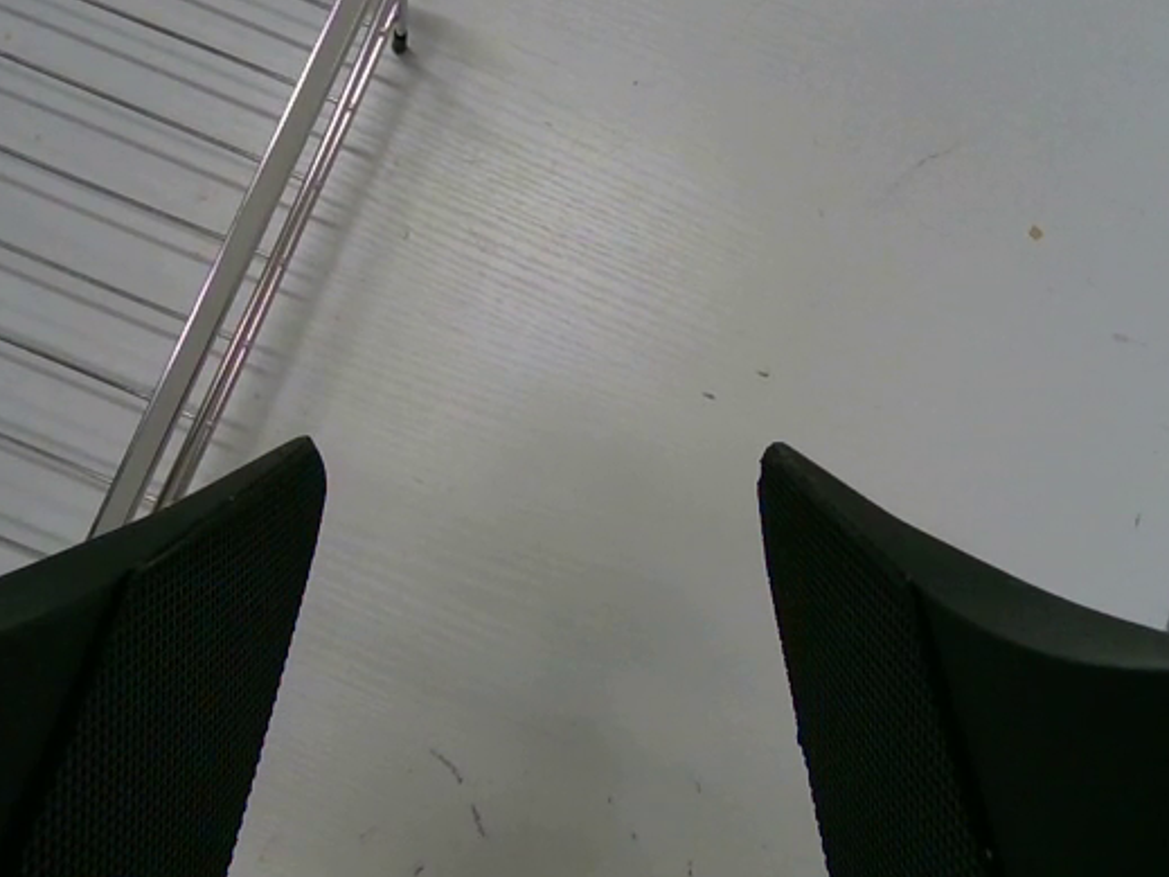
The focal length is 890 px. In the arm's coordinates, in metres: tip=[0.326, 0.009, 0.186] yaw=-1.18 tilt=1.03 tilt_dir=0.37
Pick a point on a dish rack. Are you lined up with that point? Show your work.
Dish rack: pixel (129, 19)
Going straight down, the gripper lands at: (539, 477)
Gap right in the picture ≈ -0.156 m
Gap up in the picture ≈ 0.167 m
Picture right, in the arm's axes = (cos(yaw), sin(yaw)) = (cos(-1.18), sin(-1.18)) = (0.381, -0.925)
Picture up, in the arm's axes = (-sin(yaw), cos(yaw)) = (0.925, 0.381)
Move = gap right × picture right + gap up × picture up = -0.156 × (0.381, -0.925) + 0.167 × (0.925, 0.381) = (0.095, 0.208) m
Target = tip + move = (0.326, 0.009) + (0.095, 0.208) = (0.421, 0.217) m
Length of the move = √(0.095² + 0.208²) = 0.229 m
Lined up (within 0.02 m)? 0.229 ≥ 0.02, so no
